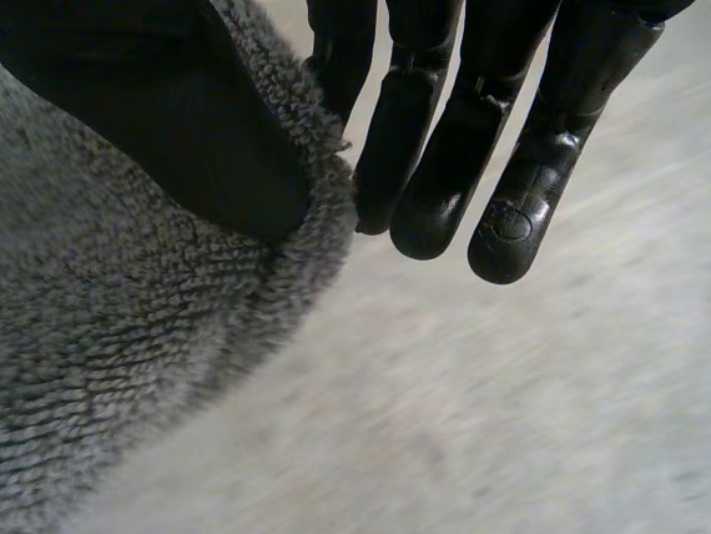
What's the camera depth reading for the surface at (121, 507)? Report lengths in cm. 51.4
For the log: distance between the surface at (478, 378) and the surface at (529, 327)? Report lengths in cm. 9.5
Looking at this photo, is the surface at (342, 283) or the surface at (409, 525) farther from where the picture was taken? surface at (342, 283)
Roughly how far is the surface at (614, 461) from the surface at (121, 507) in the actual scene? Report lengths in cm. 55.9
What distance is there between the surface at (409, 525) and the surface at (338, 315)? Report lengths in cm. 25.1
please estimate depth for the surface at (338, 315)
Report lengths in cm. 61.1
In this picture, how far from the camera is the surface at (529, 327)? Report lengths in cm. 62.2
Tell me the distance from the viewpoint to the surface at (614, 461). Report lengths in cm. 57.7
